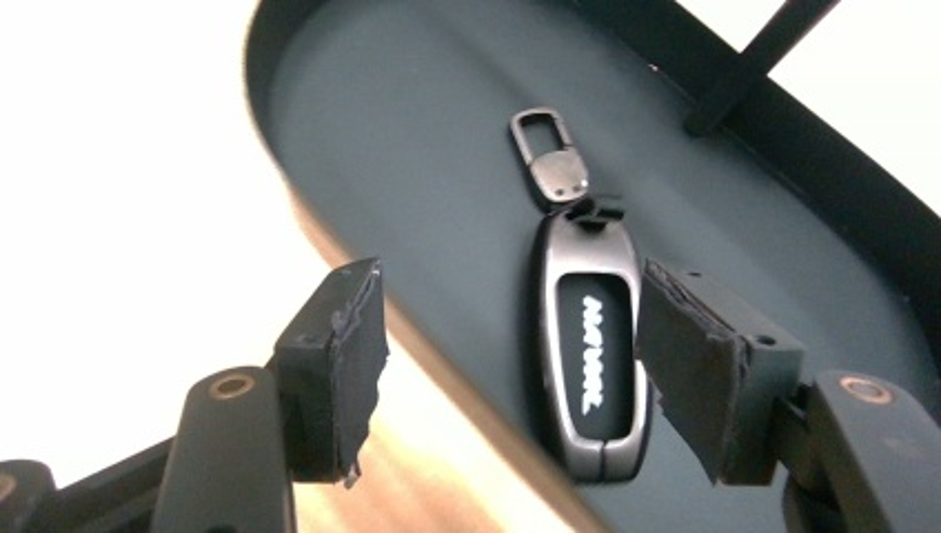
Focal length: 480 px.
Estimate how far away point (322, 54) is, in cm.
19.3
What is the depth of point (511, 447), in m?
0.156
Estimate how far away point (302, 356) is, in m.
0.068
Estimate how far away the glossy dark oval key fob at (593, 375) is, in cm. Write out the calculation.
True span ~ 8.3 cm
Edge pixels: (582, 221), (602, 480)
Span in the image = sqrt((602 - 582)**2 + (480 - 221)**2) = 260 px
Distance = focal length * true span / span in the image = 480 * 8.3 / 260 = 15.3 cm
